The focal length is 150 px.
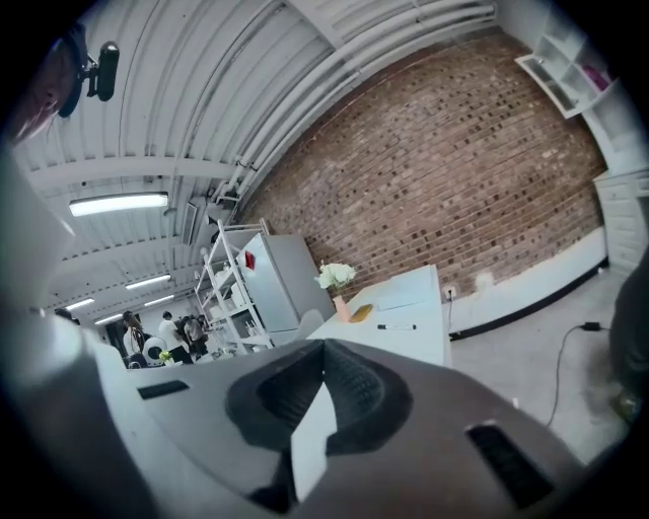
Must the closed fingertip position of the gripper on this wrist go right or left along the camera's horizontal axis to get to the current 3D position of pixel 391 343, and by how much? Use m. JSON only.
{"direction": "right", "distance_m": 0.209}

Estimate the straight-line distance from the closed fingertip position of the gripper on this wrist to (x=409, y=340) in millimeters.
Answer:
410

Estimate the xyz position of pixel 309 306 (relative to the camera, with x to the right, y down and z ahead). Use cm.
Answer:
(-14.0, 40.2, 137.3)

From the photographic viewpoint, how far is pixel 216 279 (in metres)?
2.02

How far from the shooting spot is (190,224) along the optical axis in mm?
2066

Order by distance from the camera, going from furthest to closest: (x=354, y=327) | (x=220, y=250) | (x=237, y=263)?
1. (x=220, y=250)
2. (x=237, y=263)
3. (x=354, y=327)

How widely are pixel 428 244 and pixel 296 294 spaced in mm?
1178

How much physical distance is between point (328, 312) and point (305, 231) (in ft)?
3.07

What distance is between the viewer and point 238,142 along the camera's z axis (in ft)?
5.05

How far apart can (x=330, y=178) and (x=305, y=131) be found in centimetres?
74.3

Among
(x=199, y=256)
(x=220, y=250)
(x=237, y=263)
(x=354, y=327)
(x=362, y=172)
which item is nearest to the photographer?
(x=354, y=327)

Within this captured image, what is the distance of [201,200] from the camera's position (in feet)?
6.26

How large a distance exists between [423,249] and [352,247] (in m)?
0.64

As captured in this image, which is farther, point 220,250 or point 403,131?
point 220,250

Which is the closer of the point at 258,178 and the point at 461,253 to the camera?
the point at 461,253

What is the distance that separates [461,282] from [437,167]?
93.1 centimetres

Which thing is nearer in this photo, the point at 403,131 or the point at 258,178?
the point at 403,131

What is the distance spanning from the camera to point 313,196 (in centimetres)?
159.0

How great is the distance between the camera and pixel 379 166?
117.0cm

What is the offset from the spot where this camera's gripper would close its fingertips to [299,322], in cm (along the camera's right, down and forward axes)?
(-20.2, 44.0, 109.7)

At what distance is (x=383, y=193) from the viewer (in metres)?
1.21

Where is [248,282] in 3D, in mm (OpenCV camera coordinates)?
(-772, 197, 1458)

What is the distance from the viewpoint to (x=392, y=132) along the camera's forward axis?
1026 millimetres

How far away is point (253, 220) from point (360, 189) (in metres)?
1.76

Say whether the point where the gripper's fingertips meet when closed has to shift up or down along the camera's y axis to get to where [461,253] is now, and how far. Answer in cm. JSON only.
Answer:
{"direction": "up", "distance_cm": 12.3}

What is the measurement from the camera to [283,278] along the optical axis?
1.26 m

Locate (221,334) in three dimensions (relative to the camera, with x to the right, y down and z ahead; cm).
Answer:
(-188.4, 129.6, 234.1)
